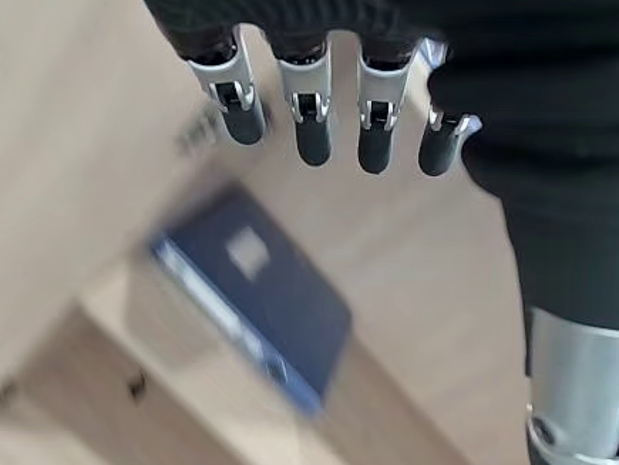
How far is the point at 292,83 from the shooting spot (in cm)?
15.7

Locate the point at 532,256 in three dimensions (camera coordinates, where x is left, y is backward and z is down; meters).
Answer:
(-0.034, -0.066, 0.004)

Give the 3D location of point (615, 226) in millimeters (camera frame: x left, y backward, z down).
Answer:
(-39, -54, -1)

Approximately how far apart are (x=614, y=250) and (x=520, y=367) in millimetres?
703

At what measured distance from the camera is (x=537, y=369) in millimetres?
75

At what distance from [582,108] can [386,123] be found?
131 mm

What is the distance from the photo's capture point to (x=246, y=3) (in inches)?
3.04

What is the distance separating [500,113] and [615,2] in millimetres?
17

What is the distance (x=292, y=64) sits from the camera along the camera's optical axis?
149mm

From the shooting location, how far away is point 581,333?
0.065 meters

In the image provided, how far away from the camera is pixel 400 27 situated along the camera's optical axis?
7.0cm

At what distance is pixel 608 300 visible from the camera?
0.196 feet

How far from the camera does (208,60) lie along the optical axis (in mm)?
128

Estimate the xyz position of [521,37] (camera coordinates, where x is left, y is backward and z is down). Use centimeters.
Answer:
(-2.5, -5.2, -2.3)

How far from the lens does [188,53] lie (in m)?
0.115

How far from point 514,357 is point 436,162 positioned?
595mm

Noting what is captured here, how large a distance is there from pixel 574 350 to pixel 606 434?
0.81 inches
